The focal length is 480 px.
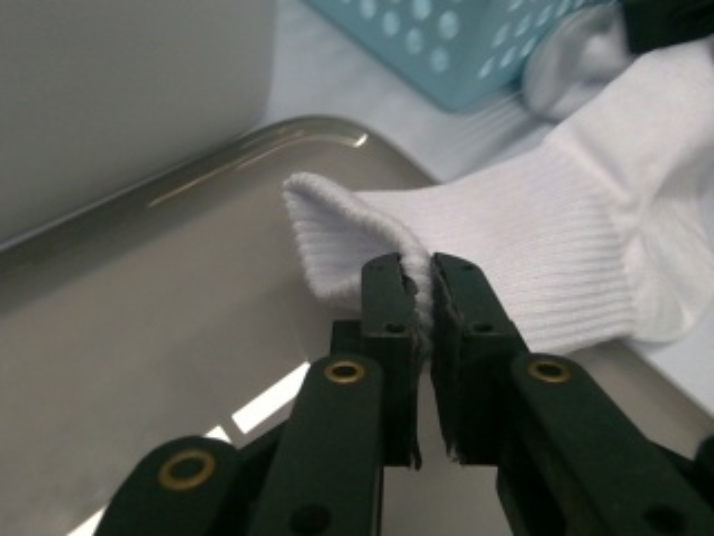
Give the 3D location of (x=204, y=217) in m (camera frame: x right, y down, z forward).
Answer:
(-0.052, -0.017, 0.166)

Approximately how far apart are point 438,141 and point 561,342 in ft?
0.38

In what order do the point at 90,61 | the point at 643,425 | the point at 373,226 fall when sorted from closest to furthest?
the point at 373,226 < the point at 90,61 < the point at 643,425

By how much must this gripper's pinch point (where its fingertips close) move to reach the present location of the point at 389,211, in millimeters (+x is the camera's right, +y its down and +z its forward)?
(-4, -21, 14)

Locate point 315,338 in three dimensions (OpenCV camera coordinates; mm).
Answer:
(-12, 21, 147)

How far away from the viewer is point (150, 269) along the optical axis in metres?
0.15

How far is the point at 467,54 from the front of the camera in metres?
0.19

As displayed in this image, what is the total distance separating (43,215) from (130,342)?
0.05 meters

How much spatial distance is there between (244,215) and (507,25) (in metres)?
0.13

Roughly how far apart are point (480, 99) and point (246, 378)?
16.8 centimetres

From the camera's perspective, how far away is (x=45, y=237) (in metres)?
0.15

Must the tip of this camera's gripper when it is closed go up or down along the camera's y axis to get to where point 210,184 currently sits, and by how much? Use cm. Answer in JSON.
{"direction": "up", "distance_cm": 3.6}

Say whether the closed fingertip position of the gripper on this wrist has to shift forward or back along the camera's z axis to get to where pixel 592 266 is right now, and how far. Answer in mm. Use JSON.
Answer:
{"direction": "forward", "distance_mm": 21}

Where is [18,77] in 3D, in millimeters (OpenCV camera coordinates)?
(-80, -45, 115)

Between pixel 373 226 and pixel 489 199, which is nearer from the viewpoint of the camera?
pixel 373 226

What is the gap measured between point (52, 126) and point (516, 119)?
0.601ft

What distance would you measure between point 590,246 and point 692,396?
0.07 meters

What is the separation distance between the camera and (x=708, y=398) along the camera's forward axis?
0.507 feet

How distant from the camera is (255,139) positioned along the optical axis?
184 mm

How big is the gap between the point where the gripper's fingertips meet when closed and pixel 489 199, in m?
0.05

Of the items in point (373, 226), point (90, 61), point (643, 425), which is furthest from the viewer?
point (643, 425)

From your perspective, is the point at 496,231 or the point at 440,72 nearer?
the point at 496,231

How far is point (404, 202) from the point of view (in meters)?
0.13

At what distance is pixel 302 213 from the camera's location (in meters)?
0.12

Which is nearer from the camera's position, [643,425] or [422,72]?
[643,425]

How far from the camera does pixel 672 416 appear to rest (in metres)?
0.15

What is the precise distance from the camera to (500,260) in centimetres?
12.5
